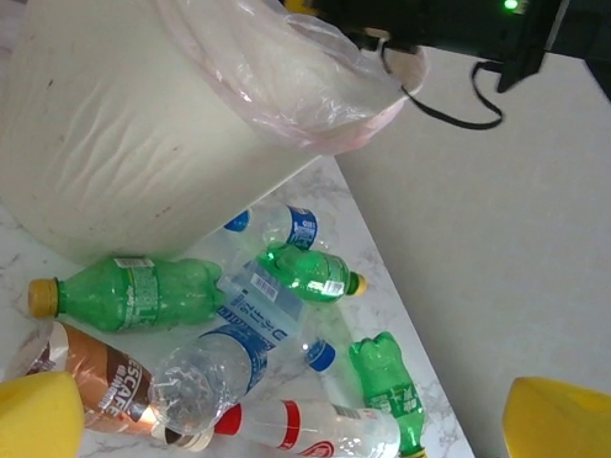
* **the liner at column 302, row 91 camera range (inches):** 10.0
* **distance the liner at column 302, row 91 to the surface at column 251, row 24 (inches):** 1.7
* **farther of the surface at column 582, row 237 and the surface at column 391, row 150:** surface at column 391, row 150
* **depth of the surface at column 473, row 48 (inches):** 10.3
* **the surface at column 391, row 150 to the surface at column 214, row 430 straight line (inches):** 22.5
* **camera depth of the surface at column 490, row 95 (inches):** 28.7
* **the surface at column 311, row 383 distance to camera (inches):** 21.4
